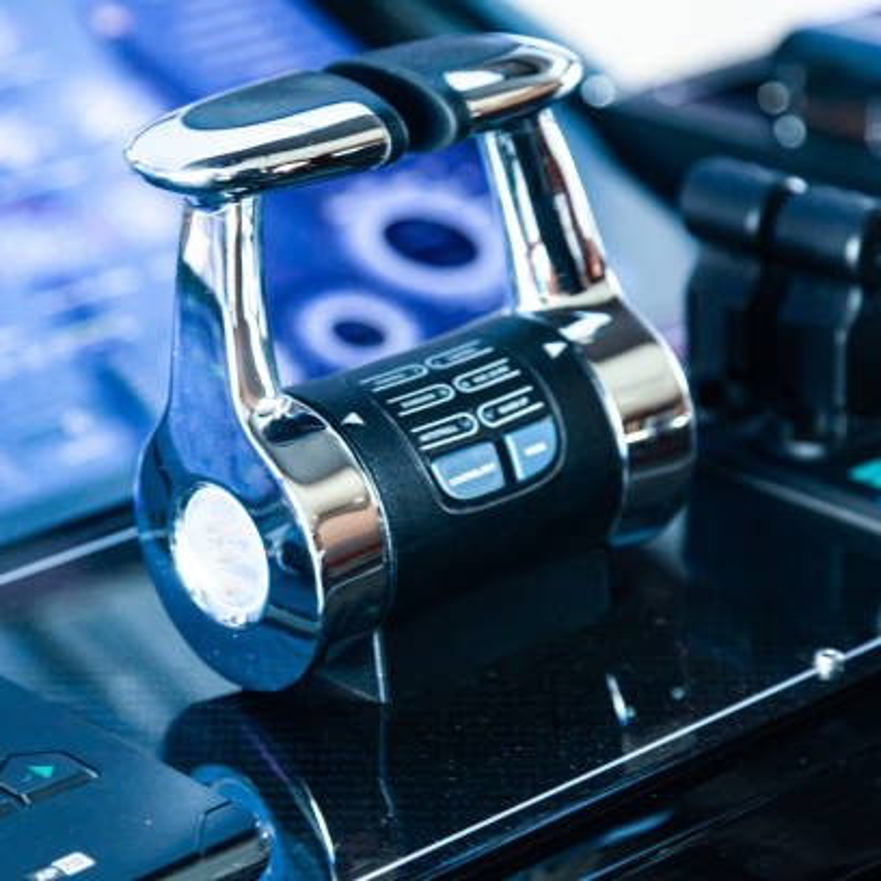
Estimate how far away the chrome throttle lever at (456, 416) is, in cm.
90.6
